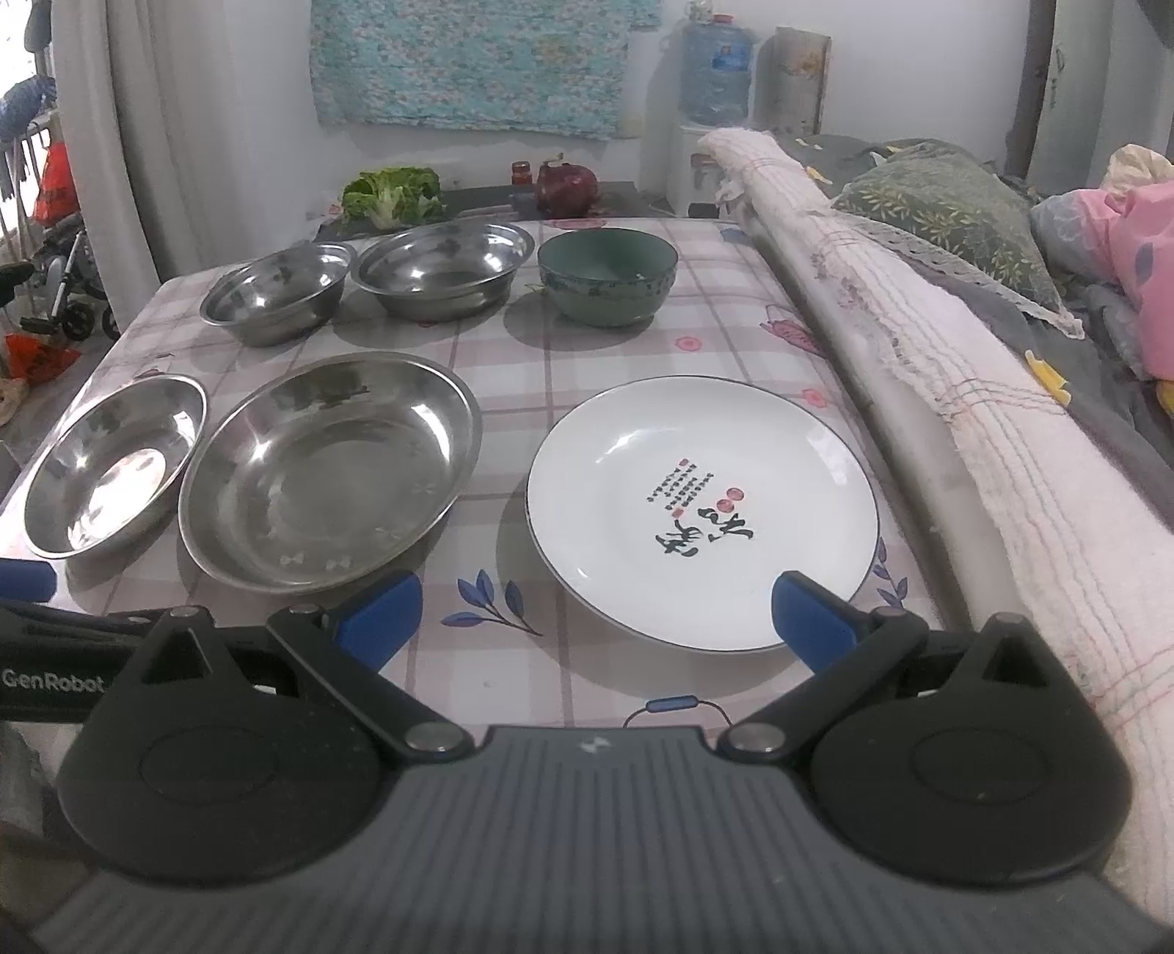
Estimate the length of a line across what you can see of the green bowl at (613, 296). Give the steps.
Physical span ≈ 10.1 cm
Edges: (541, 278), (674, 278)
Apparent span = 674 − 541 = 133 px
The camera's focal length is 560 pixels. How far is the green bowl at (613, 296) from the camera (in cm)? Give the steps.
Distance = focal length × physical span ÷ apparent span = 560 × 10.1 ÷ 133 = 42.5 cm
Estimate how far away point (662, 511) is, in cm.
29.2
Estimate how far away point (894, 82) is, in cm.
159.3
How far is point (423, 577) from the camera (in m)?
0.269
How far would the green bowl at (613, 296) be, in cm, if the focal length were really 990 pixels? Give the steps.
Distance = focal length × physical span ÷ apparent span = 990 × 10.1 ÷ 133 = 75.2 cm
